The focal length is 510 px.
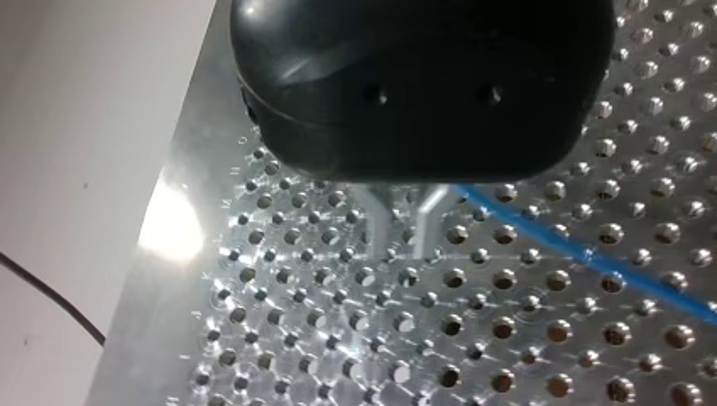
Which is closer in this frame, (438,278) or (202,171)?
(438,278)

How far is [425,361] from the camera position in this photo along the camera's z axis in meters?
0.21

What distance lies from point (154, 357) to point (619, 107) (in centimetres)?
24.7

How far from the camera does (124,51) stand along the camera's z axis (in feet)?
4.76

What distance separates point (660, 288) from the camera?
0.644 ft

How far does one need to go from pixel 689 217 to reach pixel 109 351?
0.894 ft

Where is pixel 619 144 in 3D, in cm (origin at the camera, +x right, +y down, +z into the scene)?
(11.0, -3.2, 22.3)

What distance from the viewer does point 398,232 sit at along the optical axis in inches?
9.41

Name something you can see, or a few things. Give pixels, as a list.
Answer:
- cable (584, 254)

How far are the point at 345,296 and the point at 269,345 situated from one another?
0.04 m

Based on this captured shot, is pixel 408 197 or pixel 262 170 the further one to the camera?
pixel 262 170

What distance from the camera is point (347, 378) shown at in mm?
220

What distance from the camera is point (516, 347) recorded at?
205mm

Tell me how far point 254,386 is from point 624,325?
0.512ft

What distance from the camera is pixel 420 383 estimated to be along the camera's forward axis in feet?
0.69

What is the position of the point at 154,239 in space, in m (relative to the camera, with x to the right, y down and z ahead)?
(-0.115, 0.011, 0.283)

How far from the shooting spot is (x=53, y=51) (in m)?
1.55

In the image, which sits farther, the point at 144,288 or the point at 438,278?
the point at 144,288
